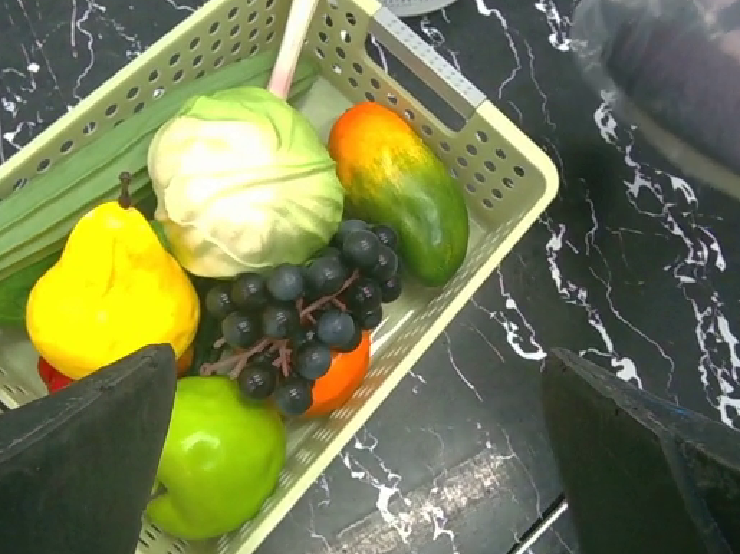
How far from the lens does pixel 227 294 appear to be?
29.7cm

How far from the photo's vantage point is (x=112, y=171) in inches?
12.33

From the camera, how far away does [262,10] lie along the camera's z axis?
37.1cm

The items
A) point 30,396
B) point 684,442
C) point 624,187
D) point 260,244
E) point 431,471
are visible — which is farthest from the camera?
point 624,187

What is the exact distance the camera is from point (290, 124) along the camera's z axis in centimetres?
29.3

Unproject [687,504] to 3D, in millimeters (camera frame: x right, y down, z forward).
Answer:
(43, 30, 82)

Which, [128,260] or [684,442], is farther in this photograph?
[128,260]

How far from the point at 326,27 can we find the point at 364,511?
11.49 inches

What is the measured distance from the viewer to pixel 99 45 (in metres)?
0.40

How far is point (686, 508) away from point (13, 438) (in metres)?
0.09

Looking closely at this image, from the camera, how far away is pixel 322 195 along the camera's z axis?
0.30m

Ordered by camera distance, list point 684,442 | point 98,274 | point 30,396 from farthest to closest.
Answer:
point 30,396
point 98,274
point 684,442

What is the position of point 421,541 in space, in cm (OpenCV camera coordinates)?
(3.1, 15.8, 36.7)

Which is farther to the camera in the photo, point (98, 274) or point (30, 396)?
point (30, 396)

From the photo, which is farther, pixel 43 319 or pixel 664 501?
pixel 43 319

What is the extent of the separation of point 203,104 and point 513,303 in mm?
236

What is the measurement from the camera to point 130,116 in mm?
337

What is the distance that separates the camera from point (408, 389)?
1.273ft

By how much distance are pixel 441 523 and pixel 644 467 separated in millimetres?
302

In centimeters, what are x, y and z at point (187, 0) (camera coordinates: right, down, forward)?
(-12.4, -18.8, 42.4)

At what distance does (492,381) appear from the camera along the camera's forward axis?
400 millimetres

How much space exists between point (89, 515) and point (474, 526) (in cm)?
31.4
